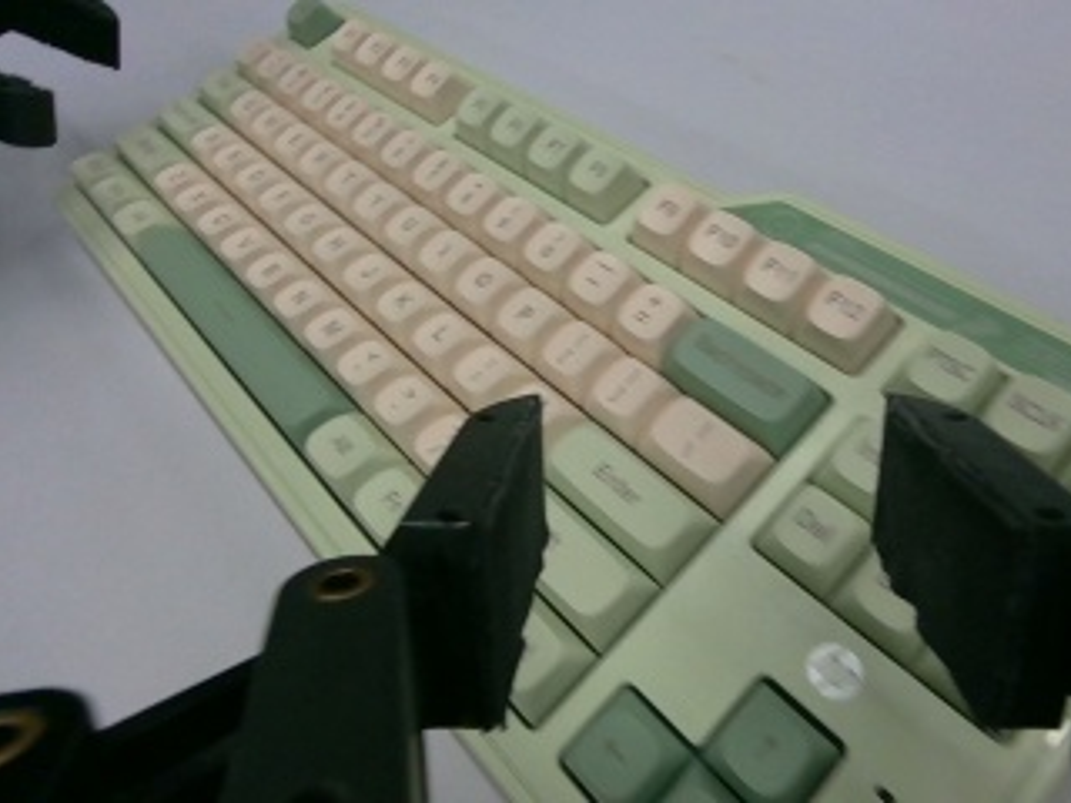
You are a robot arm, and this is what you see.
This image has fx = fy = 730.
Is the long green spacebar to the left or right of the Enter key in the image? -> left
The Enter key doesn't move. Which way, right or left, does the keyboard at 396,255 need to travel in the image to reach it? -> right
The gripper's maximum opening is 43 millimeters. Is the Enter key narrow enough to go between the fingers? -> yep
To reach the keyboard at 396,255, which vertical direction in the picture must the long green spacebar travel? -> up
